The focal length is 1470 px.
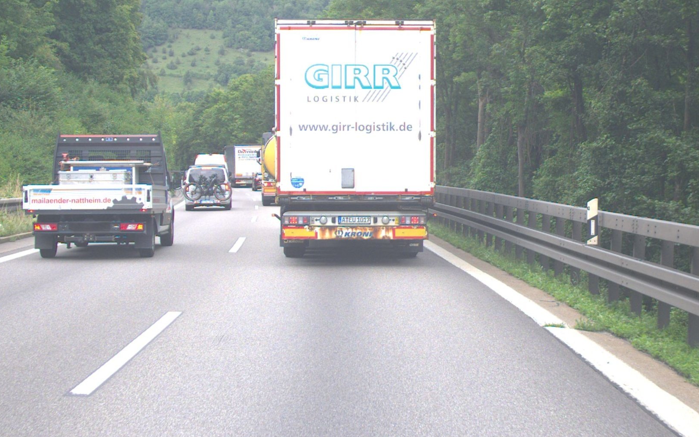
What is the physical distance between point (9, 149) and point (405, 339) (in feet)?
149

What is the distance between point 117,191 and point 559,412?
1548cm

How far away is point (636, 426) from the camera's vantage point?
9.18m

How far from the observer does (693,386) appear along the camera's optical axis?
36.7 ft

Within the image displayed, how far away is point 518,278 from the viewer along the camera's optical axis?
21.6 meters

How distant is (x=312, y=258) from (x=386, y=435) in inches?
641

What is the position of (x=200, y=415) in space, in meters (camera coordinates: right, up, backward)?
(-0.95, -1.24, -9.37)

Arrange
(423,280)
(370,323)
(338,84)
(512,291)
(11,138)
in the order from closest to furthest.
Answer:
1. (370,323)
2. (512,291)
3. (423,280)
4. (338,84)
5. (11,138)

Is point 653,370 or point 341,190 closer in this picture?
point 653,370

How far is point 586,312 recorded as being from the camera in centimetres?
1686

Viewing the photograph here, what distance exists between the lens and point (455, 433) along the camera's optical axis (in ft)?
28.3

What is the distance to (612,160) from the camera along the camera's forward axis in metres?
36.6

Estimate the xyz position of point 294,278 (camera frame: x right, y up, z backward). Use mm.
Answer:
(-785, -843, -20872)

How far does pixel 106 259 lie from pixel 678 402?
1562 cm

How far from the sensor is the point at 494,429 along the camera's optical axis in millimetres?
8854

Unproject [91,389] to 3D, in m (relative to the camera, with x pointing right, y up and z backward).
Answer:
(-1.80, -1.19, -10.33)

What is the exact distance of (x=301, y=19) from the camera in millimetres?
22445

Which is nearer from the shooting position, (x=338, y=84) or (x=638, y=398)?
(x=638, y=398)

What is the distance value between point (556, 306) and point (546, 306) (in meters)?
0.19

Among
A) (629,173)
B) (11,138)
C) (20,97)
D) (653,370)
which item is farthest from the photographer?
(20,97)

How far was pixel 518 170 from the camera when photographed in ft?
184

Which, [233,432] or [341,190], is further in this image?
[341,190]

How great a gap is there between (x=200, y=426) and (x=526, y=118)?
3807cm
